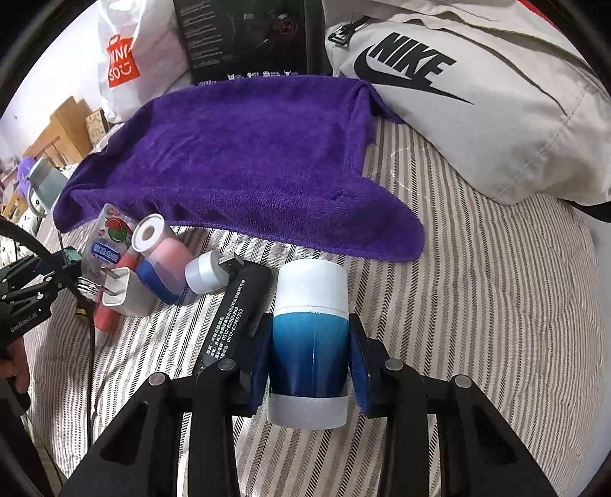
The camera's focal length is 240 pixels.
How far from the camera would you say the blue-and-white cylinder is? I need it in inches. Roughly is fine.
3 in
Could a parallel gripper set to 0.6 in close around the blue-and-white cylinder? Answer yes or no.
No
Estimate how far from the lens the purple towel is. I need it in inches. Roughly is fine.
7 in
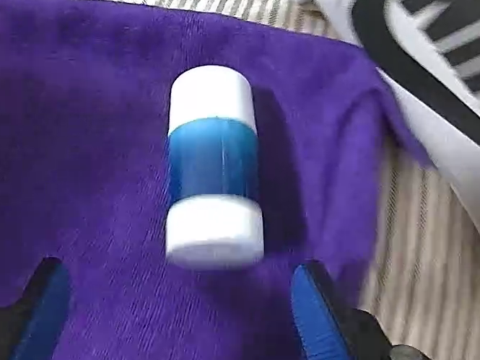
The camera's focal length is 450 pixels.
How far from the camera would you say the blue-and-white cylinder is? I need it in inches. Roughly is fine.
6 in
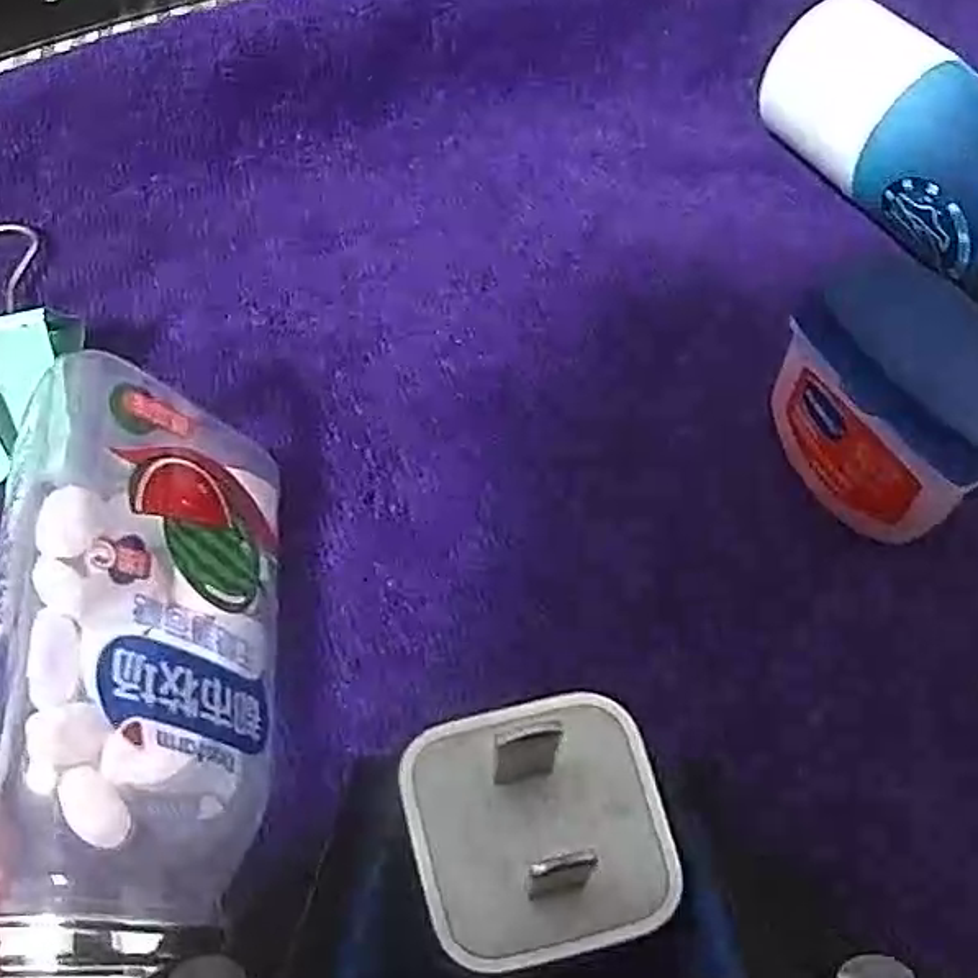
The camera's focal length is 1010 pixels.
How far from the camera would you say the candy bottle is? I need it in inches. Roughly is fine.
4 in
